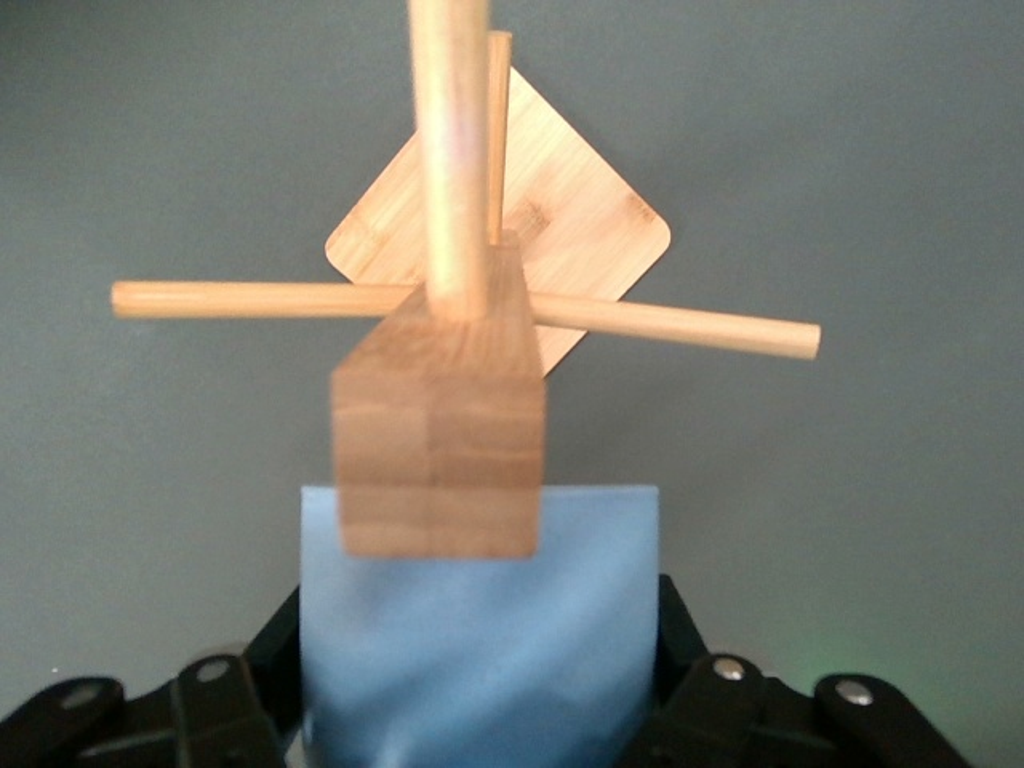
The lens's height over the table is 0.411m.
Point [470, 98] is 0.325m above the table.
